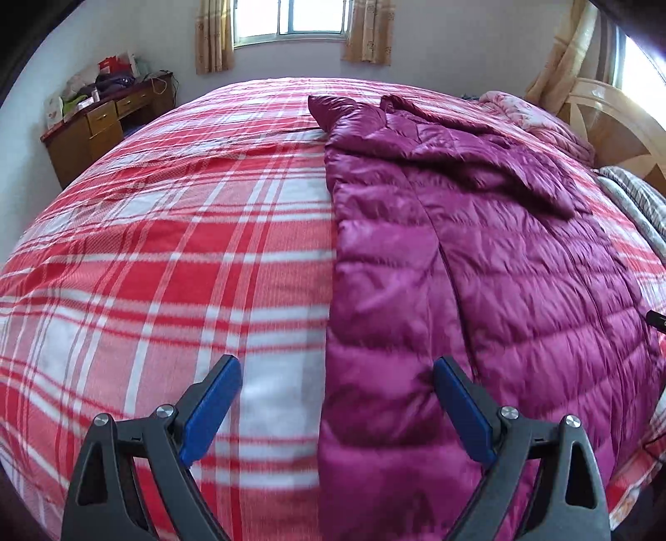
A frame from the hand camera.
Operator: What distance separates the red-and-white plaid cover at 166,249 from pixel 518,306? A rough figure will do. Don't use digits.
Robot: Twenty-four centimetres
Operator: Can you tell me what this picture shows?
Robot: A purple quilted jacket lies spread on a bed with a red-and-white plaid cover, with two dark gripper fingers in the foreground and a cluttered desk and curtained windows behind.
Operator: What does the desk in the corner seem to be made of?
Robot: Brown wood
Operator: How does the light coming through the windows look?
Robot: Very bright and overexposed
Operator: How far apart are pixel 467,363 and pixel 368,132 in real space, point to point? A rough figure will do. Don't use digits.
Robot: Twenty-two centimetres
